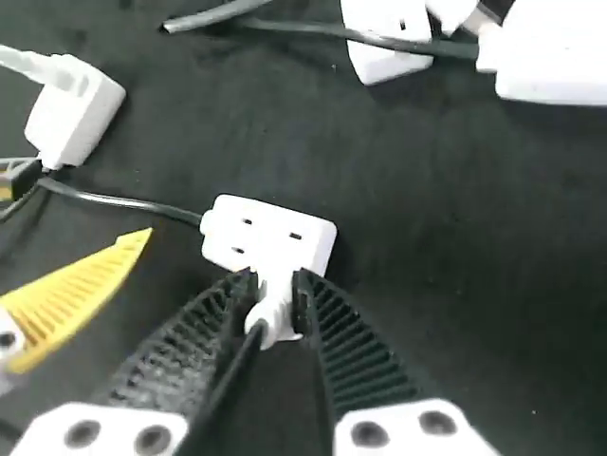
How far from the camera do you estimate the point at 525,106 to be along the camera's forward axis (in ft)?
0.499

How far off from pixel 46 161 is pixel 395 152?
0.175 m

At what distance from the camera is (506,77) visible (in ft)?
0.466

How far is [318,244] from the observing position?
0.516 feet

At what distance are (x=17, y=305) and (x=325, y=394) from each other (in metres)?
0.115

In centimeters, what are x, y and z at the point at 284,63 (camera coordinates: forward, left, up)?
(19.3, 0.6, 7.1)

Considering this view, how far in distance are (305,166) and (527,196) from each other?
3.32 inches

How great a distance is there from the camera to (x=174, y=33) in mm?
220

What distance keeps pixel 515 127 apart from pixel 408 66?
0.046 metres

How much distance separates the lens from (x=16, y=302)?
14.4 cm

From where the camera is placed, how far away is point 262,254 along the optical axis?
164 mm

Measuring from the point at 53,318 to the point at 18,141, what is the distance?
167 millimetres

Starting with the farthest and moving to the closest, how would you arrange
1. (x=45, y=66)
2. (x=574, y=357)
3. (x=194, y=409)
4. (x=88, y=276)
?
1. (x=45, y=66)
2. (x=88, y=276)
3. (x=574, y=357)
4. (x=194, y=409)

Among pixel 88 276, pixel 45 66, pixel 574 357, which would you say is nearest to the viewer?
pixel 574 357

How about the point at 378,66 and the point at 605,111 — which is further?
the point at 378,66

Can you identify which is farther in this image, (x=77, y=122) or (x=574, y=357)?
(x=77, y=122)

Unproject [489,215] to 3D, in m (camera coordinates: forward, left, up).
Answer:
(0.153, -0.068, 0.002)

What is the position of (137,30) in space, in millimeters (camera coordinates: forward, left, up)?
(231, 86, 102)

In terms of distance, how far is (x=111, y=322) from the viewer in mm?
216

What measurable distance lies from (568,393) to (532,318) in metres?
0.025

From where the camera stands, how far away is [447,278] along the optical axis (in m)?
0.156

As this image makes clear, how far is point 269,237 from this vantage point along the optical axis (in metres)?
0.164

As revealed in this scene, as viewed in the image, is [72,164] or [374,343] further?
[72,164]
